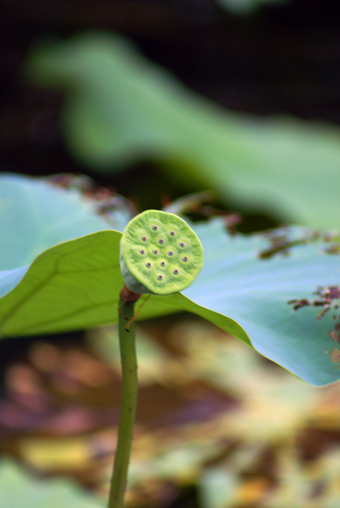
To grasp the lotus seed at (159, 253), what opening width is needed, in m?
0.080
Say the depth of the lotus seed at (159, 253). Give it in m.
0.743
